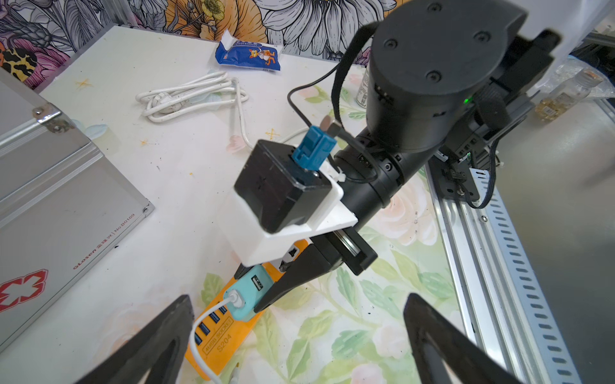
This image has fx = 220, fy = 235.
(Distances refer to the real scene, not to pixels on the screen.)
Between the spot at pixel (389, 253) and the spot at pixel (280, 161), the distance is 28.0cm.
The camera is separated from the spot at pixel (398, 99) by 11.2cm.
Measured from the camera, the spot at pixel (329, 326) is 25.6cm away.
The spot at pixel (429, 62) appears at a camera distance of 10.5cm.
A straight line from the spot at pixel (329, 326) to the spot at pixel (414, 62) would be 26.2cm long.
